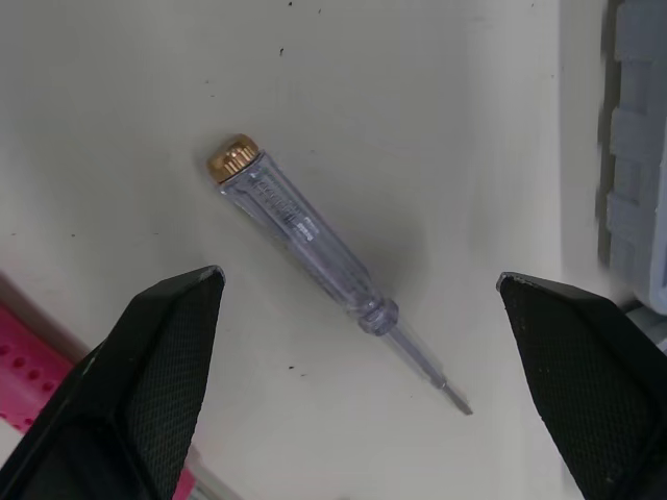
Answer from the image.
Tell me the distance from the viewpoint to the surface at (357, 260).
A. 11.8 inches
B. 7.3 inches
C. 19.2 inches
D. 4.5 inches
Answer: D
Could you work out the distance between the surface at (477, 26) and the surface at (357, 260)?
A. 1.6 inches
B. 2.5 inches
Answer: B
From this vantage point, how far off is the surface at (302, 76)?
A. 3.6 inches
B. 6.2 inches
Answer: A
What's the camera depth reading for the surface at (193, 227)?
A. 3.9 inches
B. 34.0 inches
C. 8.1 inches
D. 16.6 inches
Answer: A
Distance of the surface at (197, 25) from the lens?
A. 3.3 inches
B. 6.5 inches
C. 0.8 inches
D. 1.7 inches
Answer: A
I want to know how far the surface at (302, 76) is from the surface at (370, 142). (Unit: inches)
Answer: 0.9 inches
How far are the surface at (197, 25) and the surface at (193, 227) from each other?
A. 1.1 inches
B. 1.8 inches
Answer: B
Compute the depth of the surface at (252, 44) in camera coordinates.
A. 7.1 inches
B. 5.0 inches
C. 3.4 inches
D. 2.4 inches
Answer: C
